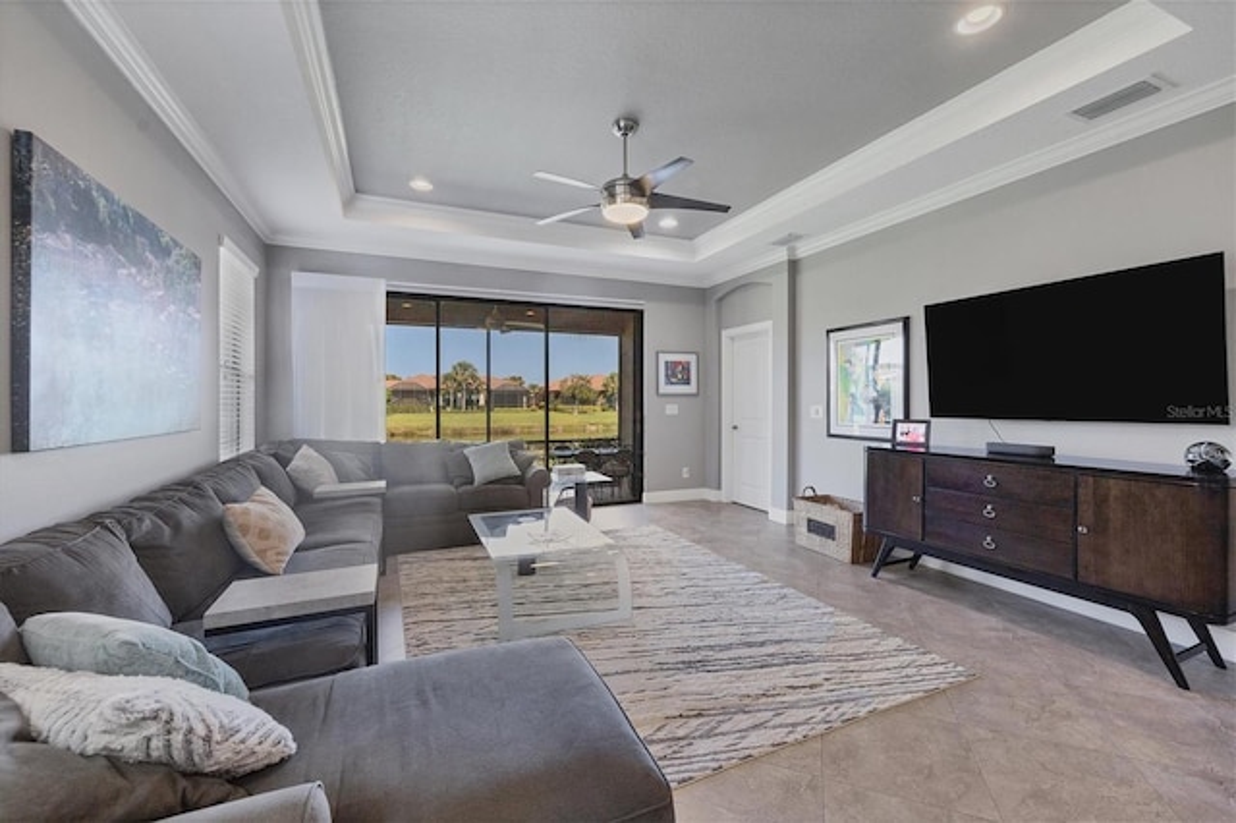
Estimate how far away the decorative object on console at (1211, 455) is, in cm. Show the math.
Edges: (1183, 457), (1231, 457)
Physical size ≈ 21.3 cm
Size in the image = 1231 - 1183 = 48 px
Focal length ≈ 530 px
Depth = focal length · physical size / size in the image = 530 · 21.3 / 48 = 235.2 cm
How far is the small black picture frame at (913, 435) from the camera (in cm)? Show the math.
Edges: (891, 435), (930, 435)
Physical size ≈ 27.6 cm
Size in the image = 930 - 891 = 39 px
Depth = focal length · physical size / size in the image = 530 · 27.6 / 39 = 375.1 cm
